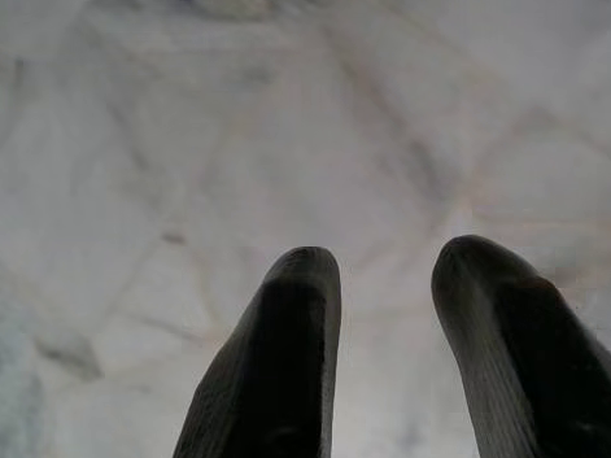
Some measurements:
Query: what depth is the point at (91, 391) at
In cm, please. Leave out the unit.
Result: 83.3
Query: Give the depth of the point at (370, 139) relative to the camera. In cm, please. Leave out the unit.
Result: 73.6
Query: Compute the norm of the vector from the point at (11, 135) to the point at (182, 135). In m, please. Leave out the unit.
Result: 0.298
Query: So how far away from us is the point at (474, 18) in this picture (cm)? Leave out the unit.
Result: 73.8
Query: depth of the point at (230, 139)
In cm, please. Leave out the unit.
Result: 81.1
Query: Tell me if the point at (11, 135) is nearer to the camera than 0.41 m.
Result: no
